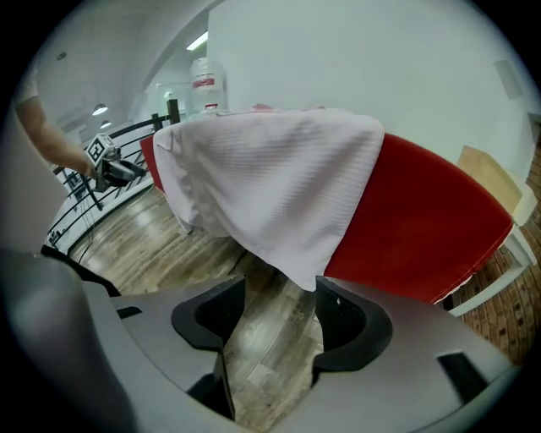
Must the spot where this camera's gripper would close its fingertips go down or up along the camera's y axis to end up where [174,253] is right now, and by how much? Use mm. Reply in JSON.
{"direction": "down", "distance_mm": 237}

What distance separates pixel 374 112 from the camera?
0.494 metres

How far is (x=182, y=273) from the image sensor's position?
69.7 centimetres

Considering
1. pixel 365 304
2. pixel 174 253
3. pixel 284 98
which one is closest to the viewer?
pixel 365 304

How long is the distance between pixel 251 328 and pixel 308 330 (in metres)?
0.294

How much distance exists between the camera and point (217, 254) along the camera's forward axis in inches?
33.04

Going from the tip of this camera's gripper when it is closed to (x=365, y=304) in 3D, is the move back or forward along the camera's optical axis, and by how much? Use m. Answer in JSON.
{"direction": "back", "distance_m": 0.063}

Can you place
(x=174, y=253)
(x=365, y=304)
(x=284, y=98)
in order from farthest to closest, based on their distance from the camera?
(x=174, y=253), (x=284, y=98), (x=365, y=304)

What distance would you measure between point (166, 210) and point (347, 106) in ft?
6.005

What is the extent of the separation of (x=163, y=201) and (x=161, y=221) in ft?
1.405

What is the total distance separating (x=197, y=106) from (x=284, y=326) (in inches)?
64.32

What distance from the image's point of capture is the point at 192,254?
0.815 metres

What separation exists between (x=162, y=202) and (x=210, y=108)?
120.1 cm

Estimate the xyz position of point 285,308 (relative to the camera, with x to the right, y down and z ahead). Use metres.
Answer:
(0.050, 0.508, 0.605)

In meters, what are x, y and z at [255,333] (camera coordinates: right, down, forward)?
(-0.102, 0.594, 0.499)

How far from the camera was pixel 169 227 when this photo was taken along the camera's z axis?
38.75 inches

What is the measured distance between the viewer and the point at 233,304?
75 mm

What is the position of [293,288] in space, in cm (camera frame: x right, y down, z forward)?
(10.4, 43.6, 69.1)

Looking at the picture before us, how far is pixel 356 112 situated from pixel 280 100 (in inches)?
20.06

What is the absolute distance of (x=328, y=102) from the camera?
0.593m

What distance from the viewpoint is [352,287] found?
6.3 centimetres

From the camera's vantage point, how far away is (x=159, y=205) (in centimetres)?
120.5

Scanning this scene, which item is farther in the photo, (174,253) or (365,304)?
(174,253)

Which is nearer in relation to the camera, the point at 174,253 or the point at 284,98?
the point at 284,98

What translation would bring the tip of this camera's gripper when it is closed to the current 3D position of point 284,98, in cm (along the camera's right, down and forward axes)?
(6.4, -84.9, 58.8)
